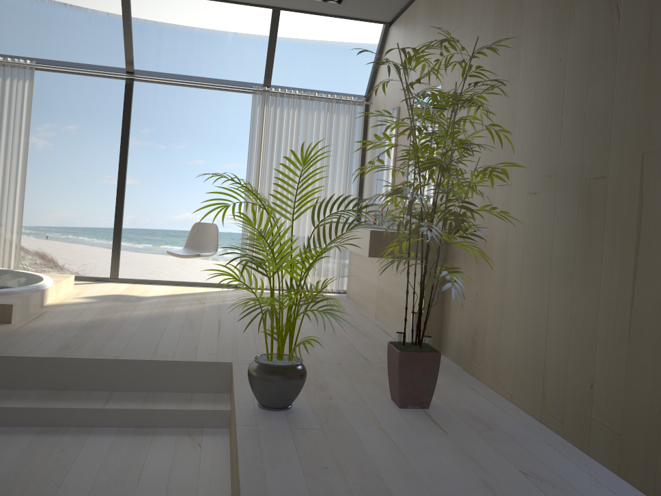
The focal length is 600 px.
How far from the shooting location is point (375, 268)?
17.3ft

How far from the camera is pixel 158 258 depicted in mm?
16129

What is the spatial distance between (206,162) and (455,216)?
14.4 meters

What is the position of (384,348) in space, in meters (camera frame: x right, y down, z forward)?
(0.35, 0.66, 4.04)

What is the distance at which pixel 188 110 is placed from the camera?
1601 centimetres

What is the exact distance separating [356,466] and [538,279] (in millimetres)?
1276

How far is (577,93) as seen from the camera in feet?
8.45

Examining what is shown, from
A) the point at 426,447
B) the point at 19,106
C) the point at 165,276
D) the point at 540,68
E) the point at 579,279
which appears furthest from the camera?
the point at 165,276

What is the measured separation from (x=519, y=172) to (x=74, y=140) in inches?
565

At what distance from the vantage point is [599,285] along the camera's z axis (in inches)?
93.5

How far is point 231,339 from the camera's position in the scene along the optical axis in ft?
13.0

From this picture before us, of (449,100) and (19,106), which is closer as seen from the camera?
(449,100)

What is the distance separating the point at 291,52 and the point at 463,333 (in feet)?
45.8

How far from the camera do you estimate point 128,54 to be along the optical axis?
584 cm

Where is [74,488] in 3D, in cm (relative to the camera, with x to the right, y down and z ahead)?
(-98, 92, 241)

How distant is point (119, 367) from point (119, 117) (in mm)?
13584

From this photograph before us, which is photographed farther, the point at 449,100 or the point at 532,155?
the point at 532,155

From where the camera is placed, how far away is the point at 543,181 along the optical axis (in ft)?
9.26

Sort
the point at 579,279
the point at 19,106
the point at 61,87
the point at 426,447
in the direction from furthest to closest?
1. the point at 61,87
2. the point at 19,106
3. the point at 579,279
4. the point at 426,447

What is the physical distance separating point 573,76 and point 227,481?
2.27m

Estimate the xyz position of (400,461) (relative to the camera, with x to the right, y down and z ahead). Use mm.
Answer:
(251, 760, 2214)

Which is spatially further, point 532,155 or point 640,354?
point 532,155

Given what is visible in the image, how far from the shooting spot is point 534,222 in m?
2.89
